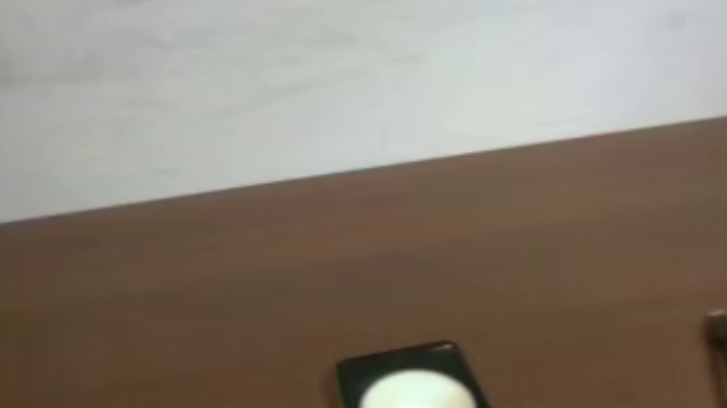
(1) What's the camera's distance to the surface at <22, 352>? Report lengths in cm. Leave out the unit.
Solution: 42.4
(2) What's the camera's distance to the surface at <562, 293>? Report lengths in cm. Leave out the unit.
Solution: 44.0
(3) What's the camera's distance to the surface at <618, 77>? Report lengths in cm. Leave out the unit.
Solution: 64.7
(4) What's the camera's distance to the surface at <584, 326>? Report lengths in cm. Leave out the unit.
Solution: 40.8
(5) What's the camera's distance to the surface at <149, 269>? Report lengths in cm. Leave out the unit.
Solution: 50.5
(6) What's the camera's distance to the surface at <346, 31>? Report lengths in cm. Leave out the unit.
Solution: 58.7
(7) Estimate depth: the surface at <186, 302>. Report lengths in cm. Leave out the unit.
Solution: 46.4
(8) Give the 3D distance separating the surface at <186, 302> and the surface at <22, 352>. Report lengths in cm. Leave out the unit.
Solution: 10.5
